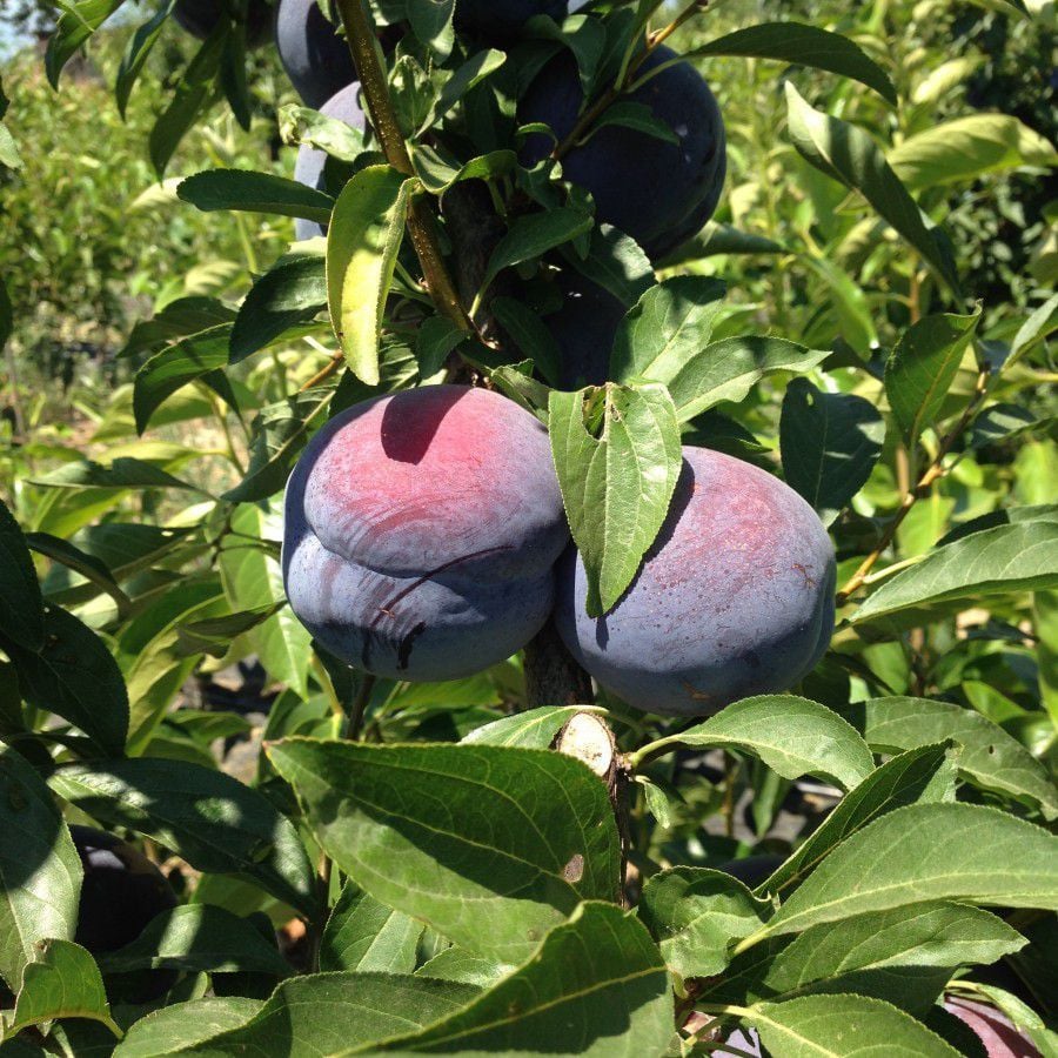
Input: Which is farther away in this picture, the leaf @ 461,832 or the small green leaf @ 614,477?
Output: The small green leaf.
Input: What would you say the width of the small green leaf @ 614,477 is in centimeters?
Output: 2.5 centimeters.
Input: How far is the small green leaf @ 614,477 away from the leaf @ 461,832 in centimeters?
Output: 9.5 centimeters.
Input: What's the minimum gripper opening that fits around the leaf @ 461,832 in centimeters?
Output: 3.4 centimeters.
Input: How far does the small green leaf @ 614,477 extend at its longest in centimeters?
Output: 4.9 centimeters.
